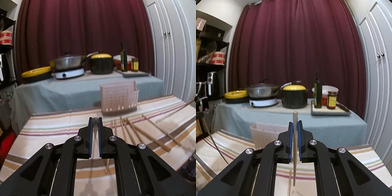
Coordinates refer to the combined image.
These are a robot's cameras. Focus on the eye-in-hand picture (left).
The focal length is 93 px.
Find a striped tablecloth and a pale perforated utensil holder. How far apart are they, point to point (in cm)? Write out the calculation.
Striped tablecloth: at (50, 135), depth ≈ 32.5 cm
Pale perforated utensil holder: at (118, 98), depth ≈ 41.0 cm
Gap in the image plane ≈ 32.8 cm
Depth gap = 41.0 - 32.5 = 8.5 cm
Total distance = √(gap in the image plane² + depth gap²) = √(32.8² + 8.5²) = 33.9 cm
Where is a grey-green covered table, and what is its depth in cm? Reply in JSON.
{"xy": [68, 90], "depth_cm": 61.1}
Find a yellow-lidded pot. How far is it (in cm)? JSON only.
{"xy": [101, 64], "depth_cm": 72.9}
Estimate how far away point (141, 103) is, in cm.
51.5
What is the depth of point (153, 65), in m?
1.001
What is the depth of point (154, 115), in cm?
39.0
